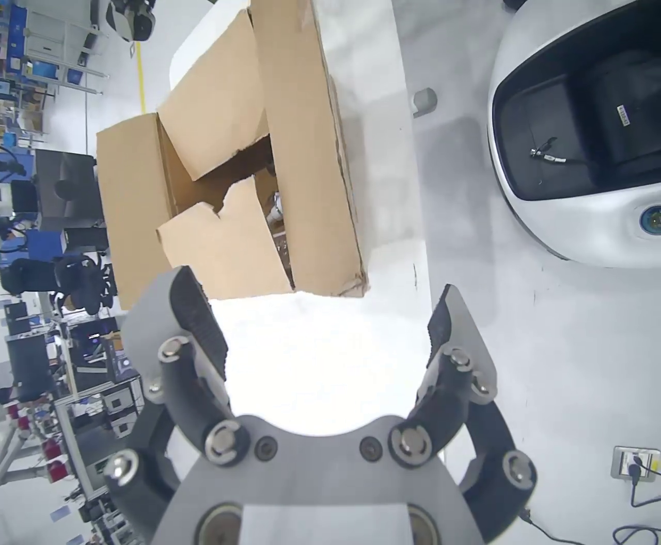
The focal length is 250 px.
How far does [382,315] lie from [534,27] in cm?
62.2

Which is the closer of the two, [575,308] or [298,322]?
[298,322]

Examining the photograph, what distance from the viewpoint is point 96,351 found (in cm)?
282.9

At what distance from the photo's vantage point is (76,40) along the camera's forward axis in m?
2.664

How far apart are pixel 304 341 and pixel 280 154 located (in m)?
0.342

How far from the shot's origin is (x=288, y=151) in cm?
23.2

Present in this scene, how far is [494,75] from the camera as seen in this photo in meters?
0.484

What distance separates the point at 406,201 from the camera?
332 millimetres

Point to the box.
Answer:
(311,155)

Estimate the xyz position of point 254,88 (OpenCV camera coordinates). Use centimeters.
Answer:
(-7.7, -21.5, 27.5)

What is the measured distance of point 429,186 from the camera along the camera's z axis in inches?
34.38

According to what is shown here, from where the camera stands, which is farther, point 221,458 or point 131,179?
point 131,179

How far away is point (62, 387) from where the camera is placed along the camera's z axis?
7.590 ft

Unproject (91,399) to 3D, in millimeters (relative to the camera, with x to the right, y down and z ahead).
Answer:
(-2855, 1537, 2858)

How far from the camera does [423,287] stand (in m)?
0.334

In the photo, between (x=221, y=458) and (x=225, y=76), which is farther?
(x=225, y=76)

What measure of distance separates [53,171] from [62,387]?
2.364m

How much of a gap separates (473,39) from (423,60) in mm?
163
